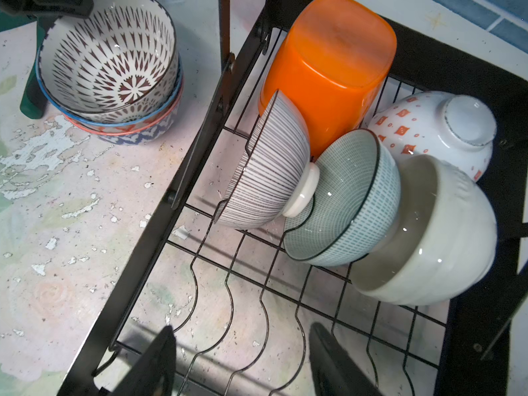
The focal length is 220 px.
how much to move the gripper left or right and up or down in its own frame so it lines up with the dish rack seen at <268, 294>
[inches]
Right 1.3 in, down 3.6 in
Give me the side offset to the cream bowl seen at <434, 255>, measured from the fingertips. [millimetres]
Right 118 mm
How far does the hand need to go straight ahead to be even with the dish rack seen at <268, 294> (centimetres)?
10.8 cm
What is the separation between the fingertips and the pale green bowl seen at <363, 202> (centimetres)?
10.2 cm
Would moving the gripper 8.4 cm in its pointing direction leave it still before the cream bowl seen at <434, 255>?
Nope
